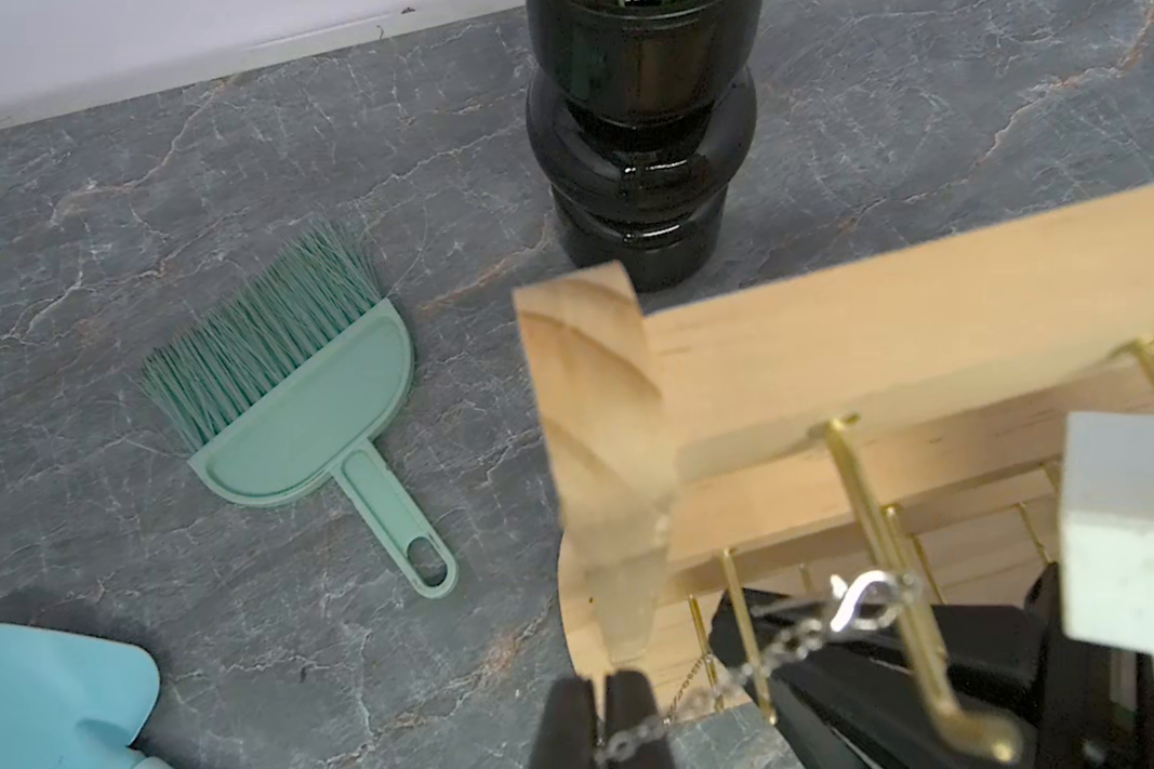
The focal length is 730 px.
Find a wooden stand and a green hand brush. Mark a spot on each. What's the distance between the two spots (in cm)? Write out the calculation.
Wooden stand: pixel (964, 337), depth: about 8.4 cm
Green hand brush: pixel (279, 383), depth: about 37.6 cm
Offset across the image: about 20.2 cm
Depth offset = 37.6 - 8.4 = 29.2 cm
Straight-line distance = sqrt(offset across the image^2 + depth offset^2) = sqrt(20.2^2 + 29.2^2) = 35.5 cm
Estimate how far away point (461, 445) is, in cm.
36.3
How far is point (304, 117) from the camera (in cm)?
45.8
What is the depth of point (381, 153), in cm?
44.3
